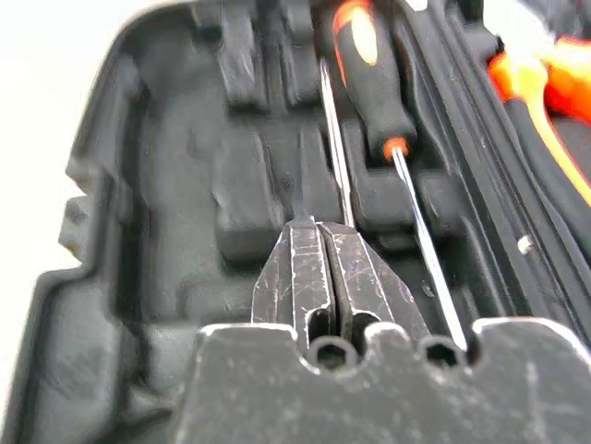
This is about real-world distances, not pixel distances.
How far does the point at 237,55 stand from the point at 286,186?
0.232ft

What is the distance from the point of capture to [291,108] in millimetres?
160

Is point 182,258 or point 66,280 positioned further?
point 182,258

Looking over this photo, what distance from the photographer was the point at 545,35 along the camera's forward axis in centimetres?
15.4

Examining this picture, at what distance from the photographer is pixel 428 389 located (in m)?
0.042

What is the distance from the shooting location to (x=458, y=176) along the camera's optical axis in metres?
0.125

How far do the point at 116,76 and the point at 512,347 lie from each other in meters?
0.165

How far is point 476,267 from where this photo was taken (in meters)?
0.112

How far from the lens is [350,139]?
0.139 m

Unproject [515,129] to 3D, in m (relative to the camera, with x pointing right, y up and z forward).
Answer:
(0.078, 0.031, 0.129)

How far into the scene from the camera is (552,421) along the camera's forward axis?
0.038 m

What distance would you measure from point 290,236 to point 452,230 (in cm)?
6.1

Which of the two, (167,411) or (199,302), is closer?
(167,411)

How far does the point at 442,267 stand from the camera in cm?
12.0

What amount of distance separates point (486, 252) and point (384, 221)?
1.26 inches

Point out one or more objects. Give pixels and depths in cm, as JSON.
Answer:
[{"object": "screwdriver handle", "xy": [375, 75], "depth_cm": 15.1}]

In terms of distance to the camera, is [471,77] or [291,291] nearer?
[291,291]

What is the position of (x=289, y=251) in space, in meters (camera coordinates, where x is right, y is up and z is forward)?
(-0.001, -0.007, 0.079)
